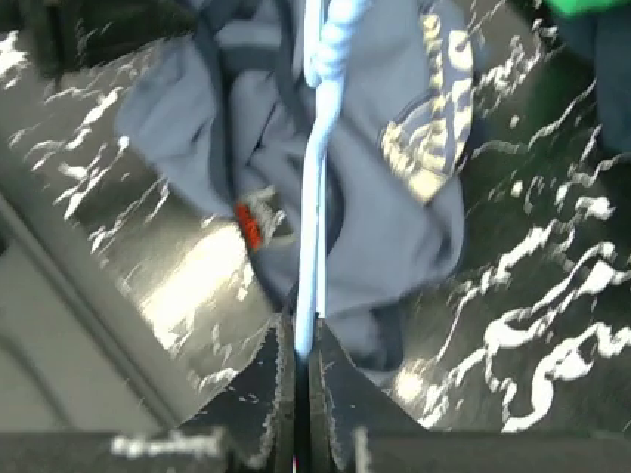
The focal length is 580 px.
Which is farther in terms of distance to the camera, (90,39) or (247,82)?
(247,82)

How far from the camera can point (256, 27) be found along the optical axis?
0.351m

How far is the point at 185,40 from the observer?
14.57 inches

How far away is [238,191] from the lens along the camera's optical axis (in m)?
0.400

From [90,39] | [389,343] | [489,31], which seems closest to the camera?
[90,39]

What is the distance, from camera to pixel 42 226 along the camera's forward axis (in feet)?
1.414

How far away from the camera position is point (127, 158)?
43.3cm

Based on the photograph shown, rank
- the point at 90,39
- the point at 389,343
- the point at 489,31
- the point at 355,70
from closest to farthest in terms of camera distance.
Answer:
the point at 90,39, the point at 355,70, the point at 389,343, the point at 489,31

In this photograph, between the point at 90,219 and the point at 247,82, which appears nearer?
the point at 247,82

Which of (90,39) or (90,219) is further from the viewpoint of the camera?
(90,219)

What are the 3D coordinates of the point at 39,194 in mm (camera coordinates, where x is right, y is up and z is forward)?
(-210, 32, 436)

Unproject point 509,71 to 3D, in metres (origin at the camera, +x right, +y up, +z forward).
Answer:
(0.138, 0.117, 0.415)

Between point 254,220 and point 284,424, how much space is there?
0.324 m

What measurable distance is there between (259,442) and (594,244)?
14.66 inches

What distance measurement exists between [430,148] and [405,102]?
0.106 feet

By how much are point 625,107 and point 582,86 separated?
1.39 inches

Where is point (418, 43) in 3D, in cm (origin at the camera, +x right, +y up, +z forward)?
(6.2, 11.6, 35.1)

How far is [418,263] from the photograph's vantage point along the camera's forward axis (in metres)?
0.348

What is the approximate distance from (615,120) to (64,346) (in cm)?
41.1

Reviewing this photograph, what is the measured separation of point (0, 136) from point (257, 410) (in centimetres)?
44.4

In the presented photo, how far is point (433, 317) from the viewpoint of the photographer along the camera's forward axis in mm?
389

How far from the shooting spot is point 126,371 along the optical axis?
0.405m

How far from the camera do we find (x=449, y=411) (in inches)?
14.87
